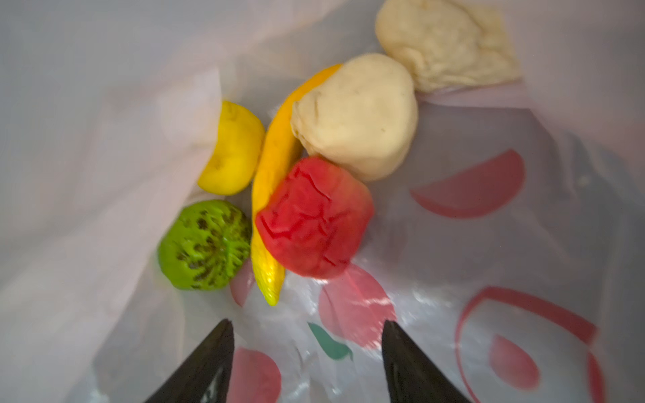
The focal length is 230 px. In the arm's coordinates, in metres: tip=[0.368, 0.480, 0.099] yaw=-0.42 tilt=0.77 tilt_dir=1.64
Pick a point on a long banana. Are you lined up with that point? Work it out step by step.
Long banana: pixel (275, 167)
Spot straight below the gripper: (352, 294)
Error right in the image ~ -0.049 m
Error up in the image ~ 0.090 m
Image right, in the arm's axes = (cos(yaw), sin(yaw)) = (cos(-0.42), sin(-0.42)) = (0.913, -0.408)
Image up, in the arm's axes = (-sin(yaw), cos(yaw)) = (0.408, 0.913)
Move = error right * image right + error up * image up = -0.049 * (0.913, -0.408) + 0.090 * (0.408, 0.913) = (-0.008, 0.102) m
New position = tip + move = (0.368, 0.480) + (-0.008, 0.102) = (0.360, 0.582) m
Distance to move = sqrt((-0.008)**2 + 0.102**2) = 0.102 m
Lined up (within 0.02 m)? 0.102 >= 0.02, so no
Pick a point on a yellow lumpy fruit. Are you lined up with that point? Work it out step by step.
Yellow lumpy fruit: pixel (232, 148)
Spot straight below the gripper: (352, 294)
Error right in the image ~ -0.073 m
Error up in the image ~ 0.100 m
Image right, in the arm's axes = (cos(yaw), sin(yaw)) = (cos(-0.42), sin(-0.42)) = (0.913, -0.408)
Image up, in the arm's axes = (-sin(yaw), cos(yaw)) = (0.408, 0.913)
Move = error right * image right + error up * image up = -0.073 * (0.913, -0.408) + 0.100 * (0.408, 0.913) = (-0.026, 0.121) m
New position = tip + move = (0.368, 0.480) + (-0.026, 0.121) = (0.342, 0.601) m
Distance to move = sqrt((-0.026)**2 + 0.121**2) = 0.124 m
Lined up (within 0.02 m)? 0.124 >= 0.02, so no
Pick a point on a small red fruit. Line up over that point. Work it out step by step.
Small red fruit: pixel (314, 216)
Spot straight below the gripper: (352, 294)
Error right in the image ~ -0.006 m
Error up in the image ~ 0.048 m
Image right, in the arm's axes = (cos(yaw), sin(yaw)) = (cos(-0.42), sin(-0.42)) = (0.913, -0.408)
Image up, in the arm's axes = (-sin(yaw), cos(yaw)) = (0.408, 0.913)
Move = error right * image right + error up * image up = -0.006 * (0.913, -0.408) + 0.048 * (0.408, 0.913) = (0.014, 0.046) m
New position = tip + move = (0.368, 0.480) + (0.014, 0.046) = (0.382, 0.526) m
Distance to move = sqrt(0.014**2 + 0.046**2) = 0.048 m
Lined up to begin with (within 0.02 m)? 0.048 >= 0.02, so no
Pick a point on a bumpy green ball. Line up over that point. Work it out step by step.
Bumpy green ball: pixel (204, 244)
Spot straight below the gripper: (352, 294)
Error right in the image ~ -0.094 m
Error up in the image ~ 0.035 m
Image right, in the arm's axes = (cos(yaw), sin(yaw)) = (cos(-0.42), sin(-0.42)) = (0.913, -0.408)
Image up, in the arm's axes = (-sin(yaw), cos(yaw)) = (0.408, 0.913)
Move = error right * image right + error up * image up = -0.094 * (0.913, -0.408) + 0.035 * (0.408, 0.913) = (-0.072, 0.070) m
New position = tip + move = (0.368, 0.480) + (-0.072, 0.070) = (0.296, 0.550) m
Distance to move = sqrt((-0.072)**2 + 0.070**2) = 0.100 m
Lined up to begin with (within 0.02 m)? 0.100 >= 0.02, so no
